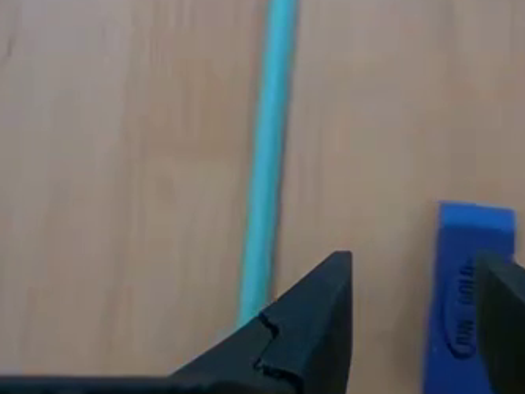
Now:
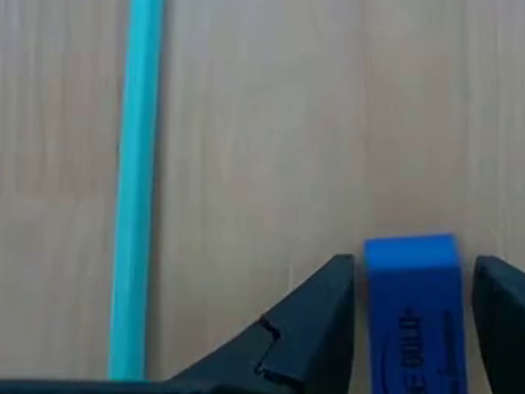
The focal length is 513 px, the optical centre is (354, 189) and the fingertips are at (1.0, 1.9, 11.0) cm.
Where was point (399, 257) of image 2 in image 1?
[466, 218]
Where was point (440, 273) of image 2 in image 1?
[499, 235]
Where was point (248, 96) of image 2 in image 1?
[355, 86]
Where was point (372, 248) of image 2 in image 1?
[445, 209]
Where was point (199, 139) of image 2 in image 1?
[314, 119]
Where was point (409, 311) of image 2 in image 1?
[469, 261]
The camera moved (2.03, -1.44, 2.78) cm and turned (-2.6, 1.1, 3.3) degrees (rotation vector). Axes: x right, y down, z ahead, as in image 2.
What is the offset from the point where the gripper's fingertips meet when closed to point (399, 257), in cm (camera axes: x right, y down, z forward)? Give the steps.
Match in image 1: (466, 218)
Lens distortion: small
Without the rotation = (466, 218) rotated by (2.6, -1.1, -3.3) degrees = (456, 188)
Shift in y = 188 − 257 = -69 px
Pixels from centre = 188 − 189 = -1 px
Depth = (focal length × move down − pixels from centre × move ahead) ÷ shift = (513 × (-1.44) − (-1) × 2.78) ÷ (-69) = (-738.72 − (-2.78)) ÷ (-69) = -735.94 ÷ (-69) = 10.7 cm
Right of the camera = (x − centre x) × depth ÷ focal length = (399 − 354) × 10.7 ÷ 513 = 0.9 cm
Down from the camera = (y − centre y) × depth ÷ focal length = (257 − 189) × 10.7 ÷ 513 = 1.4 cm
Offset = (right, down, depth) − fingertips = (0.9, 1.4, 10.7) − (1.0, 1.9, 11.0) = (-0.1, -0.5, -0.3) cm
Between the fingers? yes
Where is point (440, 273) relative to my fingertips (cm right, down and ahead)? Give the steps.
Match in image 1: (499, 235)
Lens distortion: small
Without the rotation = (499, 235) rotated by (2.6, -1.1, -3.3) degrees = (490, 203)
Shift in y = 203 − 273 = -70 px
Pixels from centre = 203 − 189 = 14 px
Depth = (focal length × move down − pixels from centre × move ahead) ÷ shift = (513 × (-1.44) − 14 × 2.78) ÷ (-70) = (-738.72 − 38.92) ÷ (-70) = -777.64 ÷ (-70) = 11.1 cm
Right of the camera = (x − centre x) × depth ÷ focal length = (440 − 354) × 11.1 ÷ 513 = 1.9 cm
Down from the camera = (y − centre y) × depth ÷ focal length = (273 − 189) × 11.1 ÷ 513 = 1.8 cm
Offset = (right, down, depth) − fingertips = (1.9, 1.8, 11.1) − (1.0, 1.9, 11.0) = (0.9, -0.1, 0.1) cm
Between the fingers? yes
